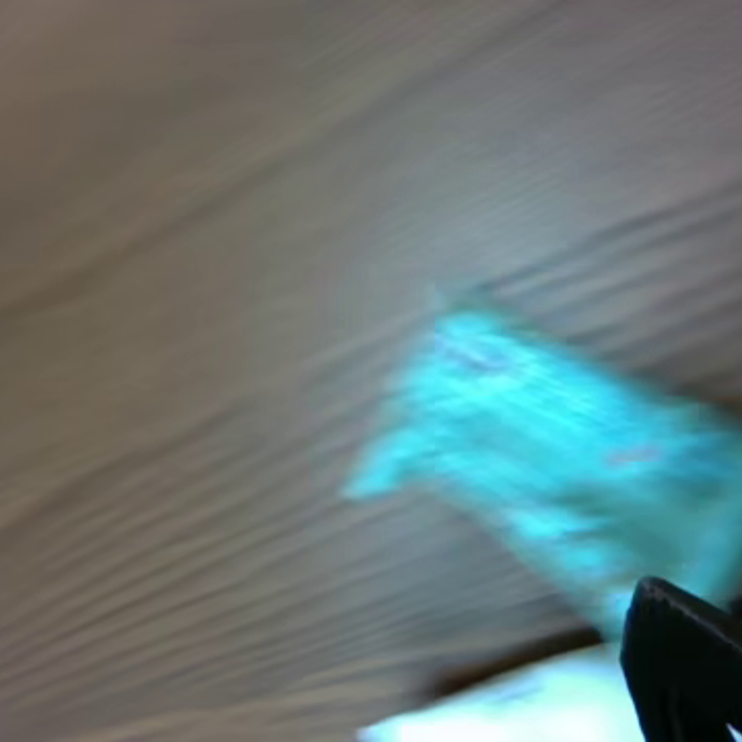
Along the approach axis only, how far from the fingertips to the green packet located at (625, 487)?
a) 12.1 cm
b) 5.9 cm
a)

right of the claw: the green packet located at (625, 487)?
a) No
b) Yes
b)

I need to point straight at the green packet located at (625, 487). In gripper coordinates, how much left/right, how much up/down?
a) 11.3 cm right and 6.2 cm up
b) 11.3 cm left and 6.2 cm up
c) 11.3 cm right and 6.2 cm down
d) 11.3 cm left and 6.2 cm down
c)

